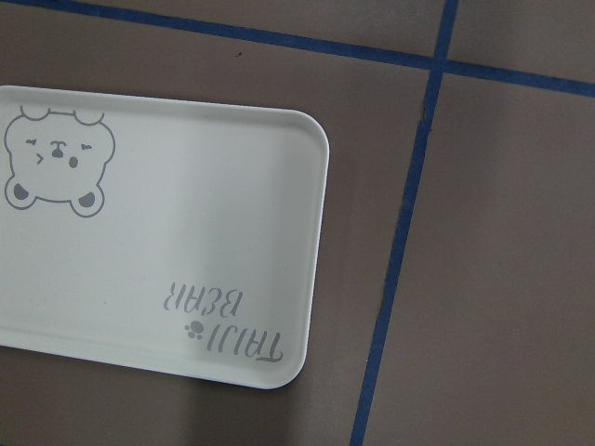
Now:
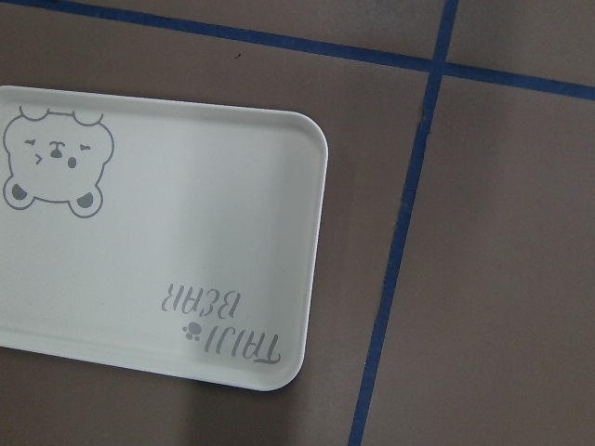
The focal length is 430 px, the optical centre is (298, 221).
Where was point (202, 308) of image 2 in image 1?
[204, 306]
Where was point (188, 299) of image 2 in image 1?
[190, 298]
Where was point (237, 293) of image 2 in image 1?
[239, 291]
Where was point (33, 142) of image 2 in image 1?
[33, 142]
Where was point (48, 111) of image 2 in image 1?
[49, 111]
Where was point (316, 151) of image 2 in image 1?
[317, 150]
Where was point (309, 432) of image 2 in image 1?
[311, 430]
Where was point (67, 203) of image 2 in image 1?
[68, 202]
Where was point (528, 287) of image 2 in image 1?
[529, 285]
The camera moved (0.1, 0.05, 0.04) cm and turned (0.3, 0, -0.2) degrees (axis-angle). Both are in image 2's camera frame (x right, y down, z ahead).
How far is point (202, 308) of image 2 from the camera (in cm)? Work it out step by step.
Same point in image 1: (204, 306)
Lens distortion: small
Corrected for the turn = (204, 306) rotated by (-0.3, 0, 0.2) degrees = (204, 308)
Shift in x = 204 − 202 = 2 px, too small to triangulate
Depth by eye ≈ 35.4 cm
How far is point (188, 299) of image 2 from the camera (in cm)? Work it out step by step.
Same point in image 1: (190, 298)
Lens distortion: small
Corrected for the turn = (190, 298) rotated by (-0.3, 0, 0.2) degrees = (190, 300)
Shift in x = 190 − 188 = 2 px, too small to triangulate
Depth by eye ≈ 35.6 cm
